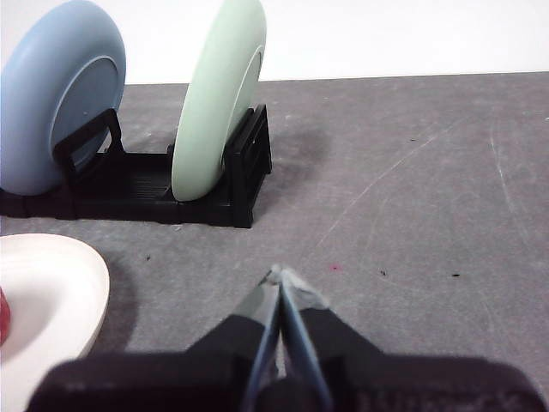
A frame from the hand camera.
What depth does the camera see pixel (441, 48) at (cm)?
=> 69.8 cm
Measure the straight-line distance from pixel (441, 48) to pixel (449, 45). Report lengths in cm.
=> 1.3 cm
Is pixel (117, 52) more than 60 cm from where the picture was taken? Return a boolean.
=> false
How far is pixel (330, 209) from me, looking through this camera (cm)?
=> 37.7 cm
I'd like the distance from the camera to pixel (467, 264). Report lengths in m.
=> 0.302 m
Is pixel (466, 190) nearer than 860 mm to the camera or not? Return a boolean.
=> true
